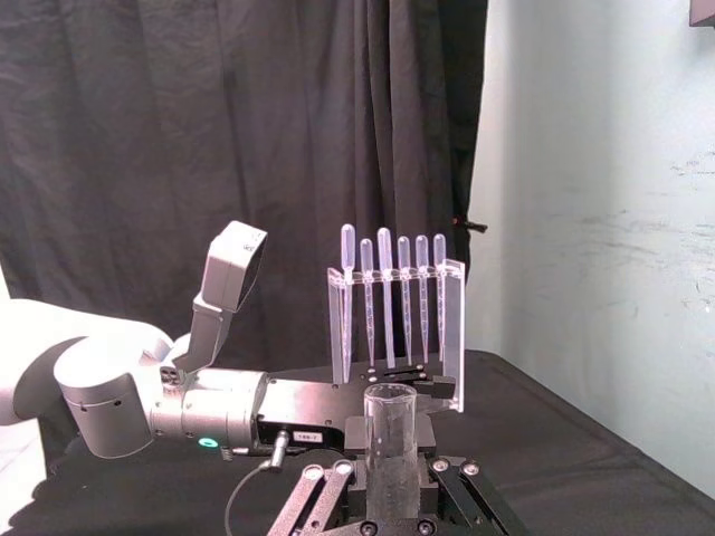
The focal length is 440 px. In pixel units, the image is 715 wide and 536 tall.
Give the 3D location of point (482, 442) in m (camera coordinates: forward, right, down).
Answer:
(0.496, 0.136, 0.190)

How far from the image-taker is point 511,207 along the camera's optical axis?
46.81 inches

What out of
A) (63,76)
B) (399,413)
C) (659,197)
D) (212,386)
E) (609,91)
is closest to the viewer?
(399,413)

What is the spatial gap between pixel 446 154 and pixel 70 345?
0.729 m

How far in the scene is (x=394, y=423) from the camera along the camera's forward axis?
5.63 inches

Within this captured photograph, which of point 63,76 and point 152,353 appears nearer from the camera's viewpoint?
point 152,353

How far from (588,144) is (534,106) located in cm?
21.9

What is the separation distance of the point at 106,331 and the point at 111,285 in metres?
0.961

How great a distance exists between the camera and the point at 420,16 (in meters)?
0.825

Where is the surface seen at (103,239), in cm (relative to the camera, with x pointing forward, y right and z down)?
(116.8, -69.1, -9.5)

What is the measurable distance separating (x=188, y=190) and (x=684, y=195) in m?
1.074

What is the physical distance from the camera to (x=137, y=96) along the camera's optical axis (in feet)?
3.627

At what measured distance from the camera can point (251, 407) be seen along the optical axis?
0.314 metres

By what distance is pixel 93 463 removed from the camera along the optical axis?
0.488m

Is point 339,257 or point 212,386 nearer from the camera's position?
point 212,386

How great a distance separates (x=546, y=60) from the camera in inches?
38.52

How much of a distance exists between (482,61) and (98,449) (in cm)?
110.6

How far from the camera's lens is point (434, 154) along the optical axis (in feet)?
2.831

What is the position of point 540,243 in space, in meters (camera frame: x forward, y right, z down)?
(1.071, 0.435, -0.076)

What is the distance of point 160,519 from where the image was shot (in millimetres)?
395

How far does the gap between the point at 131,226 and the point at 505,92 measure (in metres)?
1.057

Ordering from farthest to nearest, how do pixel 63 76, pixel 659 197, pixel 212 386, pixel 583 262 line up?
pixel 63 76
pixel 583 262
pixel 659 197
pixel 212 386

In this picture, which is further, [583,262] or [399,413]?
[583,262]
